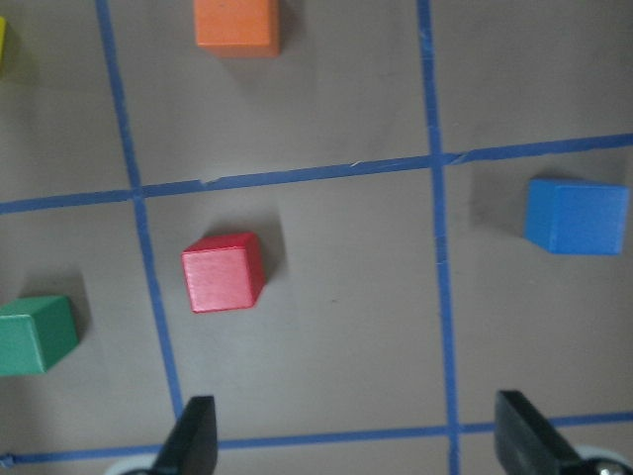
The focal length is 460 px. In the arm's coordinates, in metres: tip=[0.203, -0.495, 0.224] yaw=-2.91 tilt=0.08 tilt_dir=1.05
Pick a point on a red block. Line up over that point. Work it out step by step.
Red block: at (223, 267)
Going straight down, the gripper lands at: (348, 266)
Gap right in the image ≈ -0.092 m
Gap up in the image ≈ 0.010 m
Image right, in the arm's axes = (cos(yaw), sin(yaw)) = (cos(-2.91), sin(-2.91)) = (-0.973, -0.230)
Image up, in the arm's axes = (-sin(yaw), cos(yaw)) = (0.230, -0.973)
Move = gap right * image right + gap up * image up = -0.092 * (-0.973, -0.230) + 0.010 * (0.230, -0.973) = (0.092, 0.011) m
Target = tip + move = (0.203, -0.495) + (0.092, 0.011) = (0.295, -0.484) m
Length of the move = sqrt(0.092^2 + 0.011^2) = 0.093 m
Lined up before the move (within 0.02 m)? 0.093 >= 0.02, so no
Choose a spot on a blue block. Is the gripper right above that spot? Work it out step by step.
Blue block: at (577, 217)
Going straight down, the gripper lands at: (348, 266)
Gap right in the image ≈ 0.158 m
Gap up in the image ≈ 0.046 m
Image right, in the arm's axes = (cos(yaw), sin(yaw)) = (cos(-2.91), sin(-2.91)) = (-0.973, -0.230)
Image up, in the arm's axes = (-sin(yaw), cos(yaw)) = (0.230, -0.973)
Move = gap right * image right + gap up * image up = 0.158 * (-0.973, -0.230) + 0.046 * (0.230, -0.973) = (-0.143, -0.081) m
Target = tip + move = (0.203, -0.495) + (-0.143, -0.081) = (0.060, -0.576) m
Length of the move = sqrt((-0.143)^2 + (-0.081)^2) = 0.164 m
Lined up (within 0.02 m)? 0.164 >= 0.02, so no
